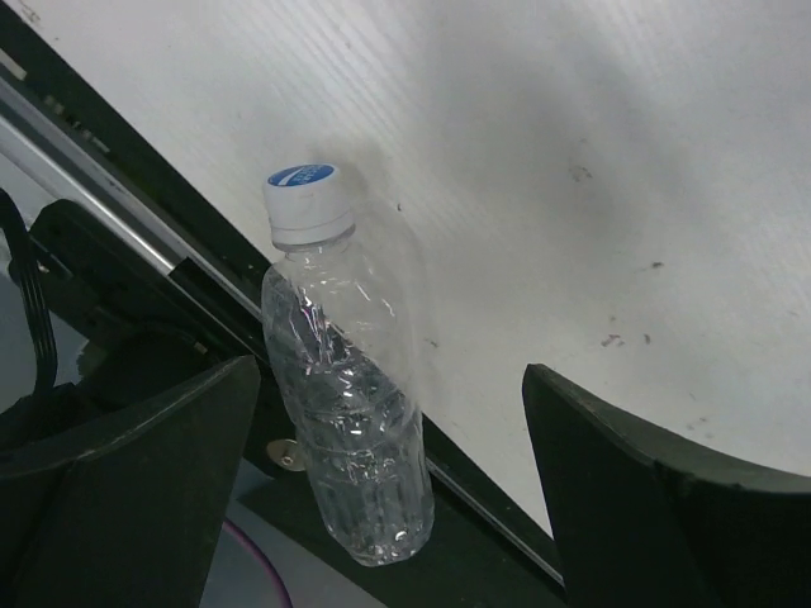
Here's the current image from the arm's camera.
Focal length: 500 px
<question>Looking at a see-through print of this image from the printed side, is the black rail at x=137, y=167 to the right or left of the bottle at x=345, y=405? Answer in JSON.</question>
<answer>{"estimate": "left"}</answer>
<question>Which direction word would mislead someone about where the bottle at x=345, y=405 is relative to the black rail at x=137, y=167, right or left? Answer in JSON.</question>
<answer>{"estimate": "left"}</answer>
